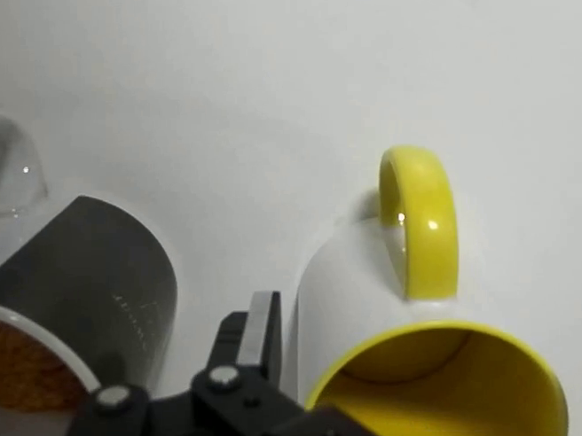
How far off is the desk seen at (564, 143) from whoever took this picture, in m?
Maybe 0.245 metres.
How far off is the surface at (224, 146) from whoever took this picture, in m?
Maybe 0.247 metres.
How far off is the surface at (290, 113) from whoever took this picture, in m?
Maybe 0.243 metres.
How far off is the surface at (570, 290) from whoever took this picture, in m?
Maybe 0.266 metres.
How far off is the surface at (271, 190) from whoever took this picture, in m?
Maybe 0.253 metres.
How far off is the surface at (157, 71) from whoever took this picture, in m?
Maybe 0.238 metres.
